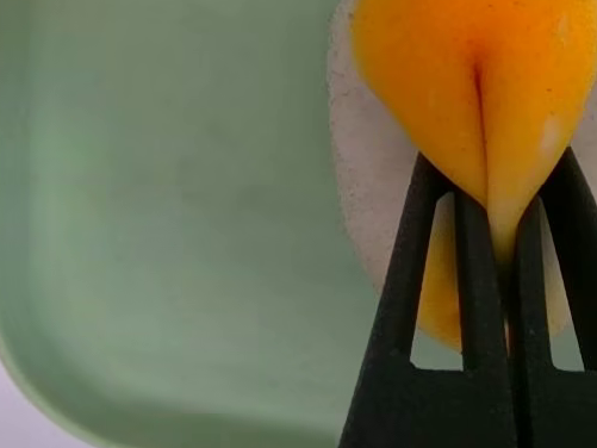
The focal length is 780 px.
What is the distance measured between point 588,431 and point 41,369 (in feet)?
0.465

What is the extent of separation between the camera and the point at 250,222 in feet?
0.539

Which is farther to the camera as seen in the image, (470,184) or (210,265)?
(210,265)

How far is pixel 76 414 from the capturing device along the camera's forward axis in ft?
0.599

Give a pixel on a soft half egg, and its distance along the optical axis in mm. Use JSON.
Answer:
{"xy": [482, 12], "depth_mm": 95}

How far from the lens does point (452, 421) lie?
72mm

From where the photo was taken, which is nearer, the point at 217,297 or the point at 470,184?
the point at 470,184

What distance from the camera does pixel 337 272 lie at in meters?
0.162

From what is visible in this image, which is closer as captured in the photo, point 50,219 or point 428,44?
point 428,44

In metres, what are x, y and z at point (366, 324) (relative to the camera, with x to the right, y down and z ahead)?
(0.015, 0.021, 0.164)

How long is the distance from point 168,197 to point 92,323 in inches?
1.42

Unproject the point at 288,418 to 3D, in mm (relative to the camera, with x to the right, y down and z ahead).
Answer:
(-1, 42, 176)

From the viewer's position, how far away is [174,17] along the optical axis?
156 millimetres

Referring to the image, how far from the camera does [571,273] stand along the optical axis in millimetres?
94

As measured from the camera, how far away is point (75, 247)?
0.178 m

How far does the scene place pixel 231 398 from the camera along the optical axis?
0.585 ft

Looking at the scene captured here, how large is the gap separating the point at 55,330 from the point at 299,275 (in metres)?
0.059
